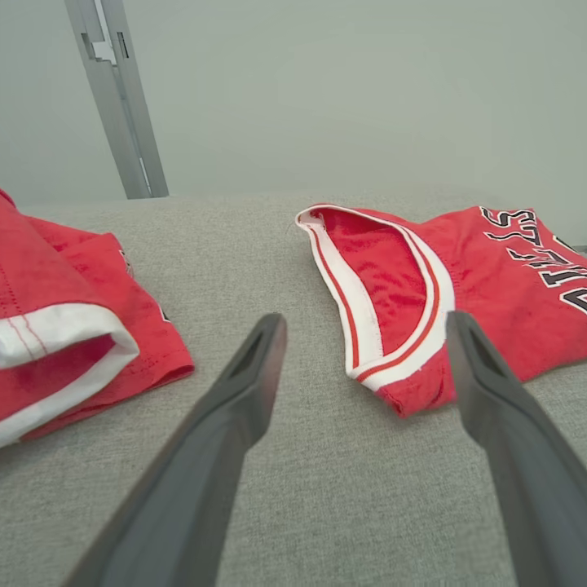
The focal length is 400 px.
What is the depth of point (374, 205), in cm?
42.8
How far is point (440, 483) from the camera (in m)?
0.19
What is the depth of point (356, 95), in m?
0.69
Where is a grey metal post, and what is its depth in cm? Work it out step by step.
Pixel: (115, 97)
Edge pixels: (95, 103), (143, 91)
Size in pixels = sqrt((143 - 95)^2 + (103 - 91)^2) = 49 px
True size ≈ 7.6 cm
Distance = focal length * true size / size in pixels = 400 * 7.6 / 49 = 62.0 cm
